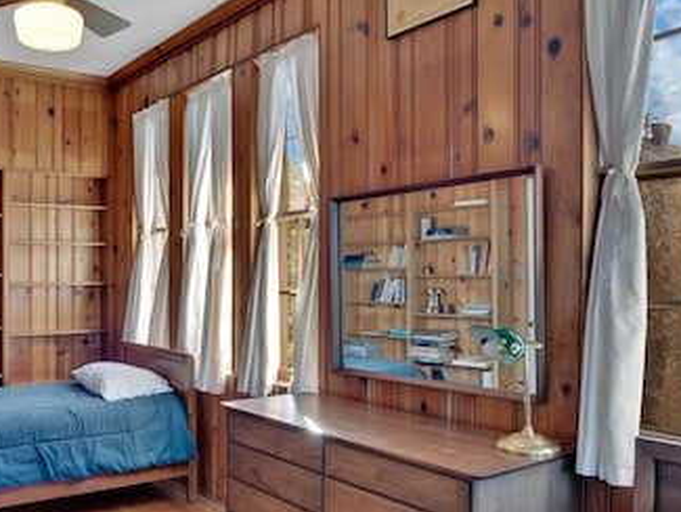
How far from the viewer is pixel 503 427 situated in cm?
263

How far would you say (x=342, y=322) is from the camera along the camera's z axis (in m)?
3.27

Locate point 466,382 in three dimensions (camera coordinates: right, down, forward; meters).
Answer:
(0.45, 0.46, 2.73)

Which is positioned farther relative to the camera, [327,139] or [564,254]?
[327,139]

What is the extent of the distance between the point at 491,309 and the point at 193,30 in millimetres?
2648

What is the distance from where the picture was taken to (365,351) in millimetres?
3143

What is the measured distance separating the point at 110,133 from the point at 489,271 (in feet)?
12.3

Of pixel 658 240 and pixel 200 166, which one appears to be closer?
pixel 658 240

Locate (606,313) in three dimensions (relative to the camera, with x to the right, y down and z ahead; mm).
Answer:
(775, 175, 2296)

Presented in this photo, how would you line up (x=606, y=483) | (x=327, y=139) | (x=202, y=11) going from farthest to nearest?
(x=202, y=11)
(x=327, y=139)
(x=606, y=483)

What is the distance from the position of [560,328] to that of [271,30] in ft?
7.22

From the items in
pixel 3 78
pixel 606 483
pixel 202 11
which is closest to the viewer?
pixel 606 483

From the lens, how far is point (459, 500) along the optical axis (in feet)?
6.82

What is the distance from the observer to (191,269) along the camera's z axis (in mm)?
4327

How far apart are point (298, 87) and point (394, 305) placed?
1.26 m

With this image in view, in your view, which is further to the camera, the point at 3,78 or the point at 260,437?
the point at 3,78

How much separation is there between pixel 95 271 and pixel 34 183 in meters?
0.80

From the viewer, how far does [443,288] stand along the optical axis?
9.40 ft

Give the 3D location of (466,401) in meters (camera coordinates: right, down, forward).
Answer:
(0.45, 0.54, 2.76)

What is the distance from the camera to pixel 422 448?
2350 mm

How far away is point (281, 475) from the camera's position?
2.73m

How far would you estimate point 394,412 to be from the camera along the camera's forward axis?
2.94m

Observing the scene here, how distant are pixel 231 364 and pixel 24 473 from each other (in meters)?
1.24
